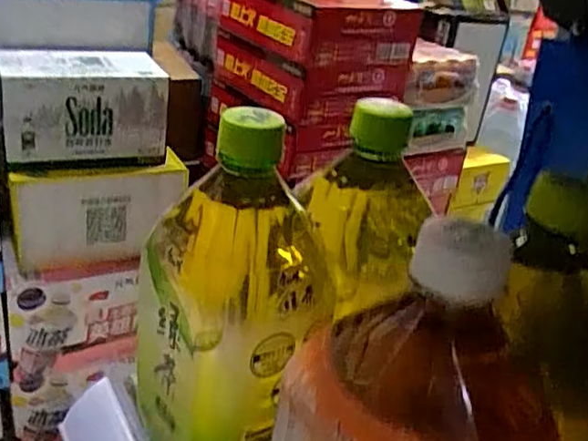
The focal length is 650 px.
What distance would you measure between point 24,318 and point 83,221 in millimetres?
213

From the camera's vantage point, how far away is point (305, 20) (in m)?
1.212

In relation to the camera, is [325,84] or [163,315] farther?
[325,84]

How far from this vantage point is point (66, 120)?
1136 mm

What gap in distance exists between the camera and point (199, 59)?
1781 mm

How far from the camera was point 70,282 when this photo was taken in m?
1.237

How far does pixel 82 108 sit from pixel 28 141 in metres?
0.111

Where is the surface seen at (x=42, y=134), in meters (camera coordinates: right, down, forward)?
(-0.447, -0.153, 1.133)

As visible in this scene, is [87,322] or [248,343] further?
[87,322]

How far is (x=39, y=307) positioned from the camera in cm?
119.6

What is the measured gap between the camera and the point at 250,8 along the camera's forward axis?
1.362 metres

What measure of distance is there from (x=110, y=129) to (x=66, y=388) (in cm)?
57.2

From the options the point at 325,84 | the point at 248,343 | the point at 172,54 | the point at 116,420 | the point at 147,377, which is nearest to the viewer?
the point at 248,343

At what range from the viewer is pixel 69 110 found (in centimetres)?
113.6

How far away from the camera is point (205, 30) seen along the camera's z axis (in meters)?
1.712

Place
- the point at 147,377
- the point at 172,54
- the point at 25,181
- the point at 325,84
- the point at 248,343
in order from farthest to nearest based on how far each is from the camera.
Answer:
the point at 172,54 → the point at 325,84 → the point at 25,181 → the point at 147,377 → the point at 248,343

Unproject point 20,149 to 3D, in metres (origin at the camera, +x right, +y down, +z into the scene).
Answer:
(-0.488, -0.126, 1.135)

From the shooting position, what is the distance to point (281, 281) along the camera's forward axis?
28.8 centimetres

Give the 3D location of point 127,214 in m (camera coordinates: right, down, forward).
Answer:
(-0.328, -0.012, 1.262)

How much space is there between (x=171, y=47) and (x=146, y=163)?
831 millimetres

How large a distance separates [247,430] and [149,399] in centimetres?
7.0

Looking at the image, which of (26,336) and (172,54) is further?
(172,54)

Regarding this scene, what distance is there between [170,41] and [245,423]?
6.043 ft
